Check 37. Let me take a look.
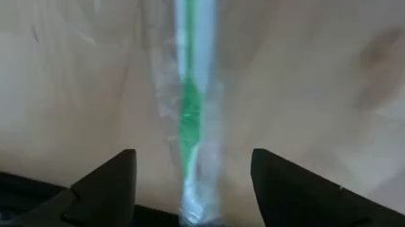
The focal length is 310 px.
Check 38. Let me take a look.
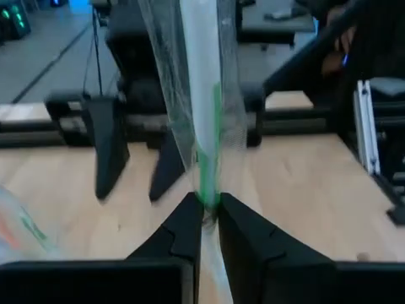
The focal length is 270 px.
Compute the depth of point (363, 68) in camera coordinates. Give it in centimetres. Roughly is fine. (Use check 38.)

Around 46 centimetres

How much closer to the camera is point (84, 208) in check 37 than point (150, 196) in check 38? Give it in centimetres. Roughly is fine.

10 centimetres

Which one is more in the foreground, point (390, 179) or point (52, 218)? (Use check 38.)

Point (52, 218)

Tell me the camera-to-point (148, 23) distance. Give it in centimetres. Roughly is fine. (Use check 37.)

Around 12 centimetres

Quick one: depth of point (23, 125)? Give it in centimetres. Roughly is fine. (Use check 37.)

Around 18 centimetres

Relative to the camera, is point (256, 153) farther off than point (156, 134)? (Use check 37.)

Nope

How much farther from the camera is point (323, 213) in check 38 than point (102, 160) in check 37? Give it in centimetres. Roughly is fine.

19 centimetres

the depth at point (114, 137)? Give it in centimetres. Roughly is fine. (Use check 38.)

Around 20 centimetres

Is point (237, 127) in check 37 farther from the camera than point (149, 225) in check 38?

Nope

